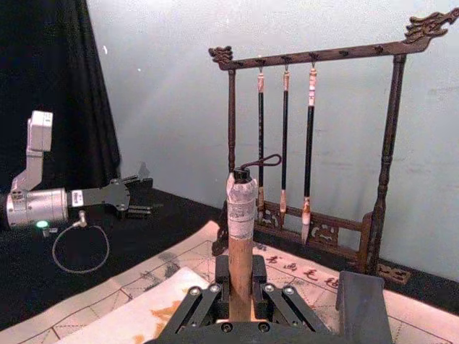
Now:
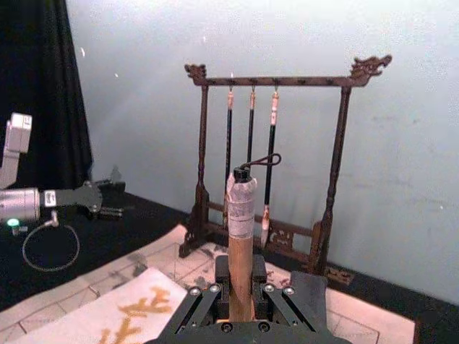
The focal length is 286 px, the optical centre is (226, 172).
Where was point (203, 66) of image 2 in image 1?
[229, 48]
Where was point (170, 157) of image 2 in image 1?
[199, 150]
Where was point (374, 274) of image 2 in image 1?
[438, 273]
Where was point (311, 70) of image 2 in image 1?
[354, 41]
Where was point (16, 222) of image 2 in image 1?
[45, 224]
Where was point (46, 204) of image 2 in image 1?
[74, 205]
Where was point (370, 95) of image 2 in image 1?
[430, 62]
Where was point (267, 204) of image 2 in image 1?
[307, 196]
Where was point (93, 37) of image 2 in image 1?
[115, 31]
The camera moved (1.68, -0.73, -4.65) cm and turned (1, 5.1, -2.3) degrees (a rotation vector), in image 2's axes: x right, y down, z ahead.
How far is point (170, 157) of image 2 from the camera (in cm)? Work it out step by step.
Same point in image 1: (199, 150)
Lens distortion: small
Without the rotation = (199, 150) rotated by (-1, -5.1, 2.3) degrees = (174, 153)
Parallax in x = 174 - 170 = 4 px, too small to triangulate
Depth ≈ 79.9 cm
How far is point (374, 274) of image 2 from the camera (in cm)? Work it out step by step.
Same point in image 1: (438, 273)
Lens distortion: small
Without the rotation = (438, 273) rotated by (-1, -5.1, 2.3) degrees = (398, 280)
Parallax in x = 398 - 374 = 24 px
Pixels from centre = 398 - 226 = 172 px
Depth = (focal length × move right - pixels from centre × move ahead) / parallax = (286 × 1.68 - 172 × (-4.65)) / 24 = (480.48 - (-799.8)) / 24 = 1280.28 / 24 = 53.3 cm
